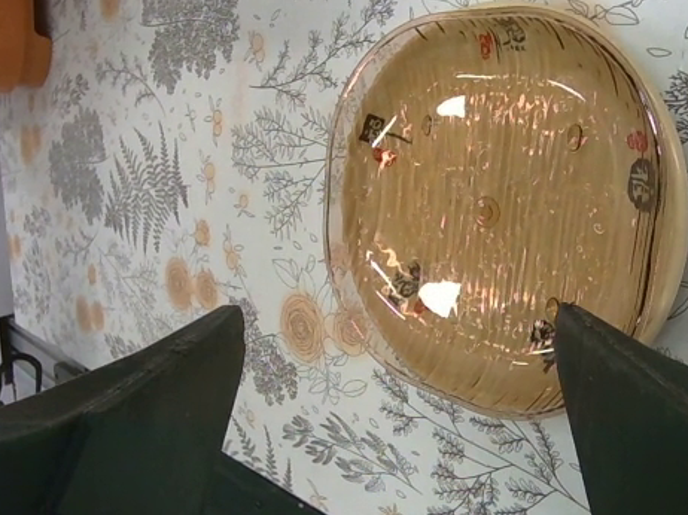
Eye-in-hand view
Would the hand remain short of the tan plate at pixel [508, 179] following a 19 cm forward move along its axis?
no
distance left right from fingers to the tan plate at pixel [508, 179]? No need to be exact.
From here, 4 cm to the right.
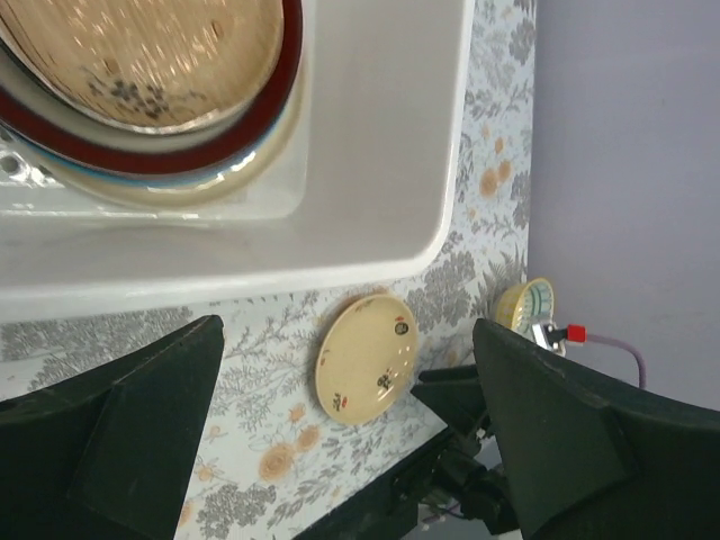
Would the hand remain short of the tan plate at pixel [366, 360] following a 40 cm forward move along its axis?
no
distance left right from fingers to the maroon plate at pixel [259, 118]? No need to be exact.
From here, 6 cm to the left.
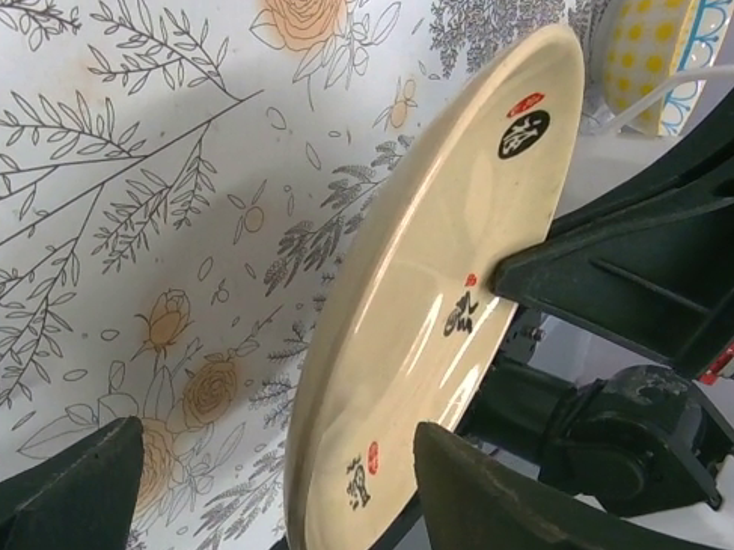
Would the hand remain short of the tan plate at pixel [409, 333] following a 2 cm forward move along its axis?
yes
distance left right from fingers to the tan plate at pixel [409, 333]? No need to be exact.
From here, 4 cm to the right.
